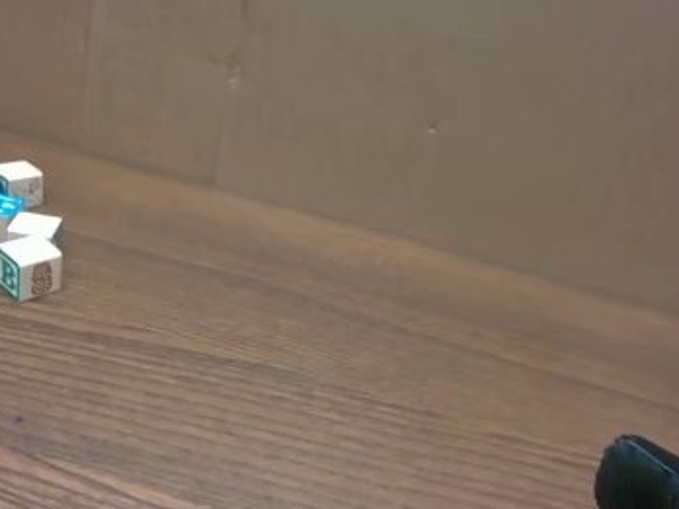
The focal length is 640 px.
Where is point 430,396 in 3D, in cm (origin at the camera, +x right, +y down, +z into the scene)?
(5.9, 9.3, 42.5)

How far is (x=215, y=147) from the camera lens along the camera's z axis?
62.1 cm

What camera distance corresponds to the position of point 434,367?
1.495 ft

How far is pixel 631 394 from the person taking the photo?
492 millimetres

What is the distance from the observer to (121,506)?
290mm

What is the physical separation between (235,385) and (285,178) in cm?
28.6

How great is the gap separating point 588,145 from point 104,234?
0.429 m

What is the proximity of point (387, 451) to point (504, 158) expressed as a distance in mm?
326

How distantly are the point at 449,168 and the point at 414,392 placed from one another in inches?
9.94

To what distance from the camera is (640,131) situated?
0.571 metres

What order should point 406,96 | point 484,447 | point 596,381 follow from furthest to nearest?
point 406,96 > point 596,381 > point 484,447

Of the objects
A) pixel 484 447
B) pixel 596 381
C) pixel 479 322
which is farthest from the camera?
pixel 479 322

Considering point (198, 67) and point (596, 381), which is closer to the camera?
point (596, 381)

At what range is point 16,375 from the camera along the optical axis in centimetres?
34.2

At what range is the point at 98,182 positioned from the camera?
58.4 cm

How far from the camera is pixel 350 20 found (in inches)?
21.84

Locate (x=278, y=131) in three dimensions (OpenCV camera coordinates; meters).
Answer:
(-0.060, -0.119, 0.606)

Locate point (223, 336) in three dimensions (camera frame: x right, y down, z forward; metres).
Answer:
(-0.079, 0.055, 0.425)

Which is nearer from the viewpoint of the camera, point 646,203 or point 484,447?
point 484,447

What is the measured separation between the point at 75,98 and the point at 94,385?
0.377 meters

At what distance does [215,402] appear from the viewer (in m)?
0.368

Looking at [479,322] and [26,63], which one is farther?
[26,63]

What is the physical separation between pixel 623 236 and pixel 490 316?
173 millimetres
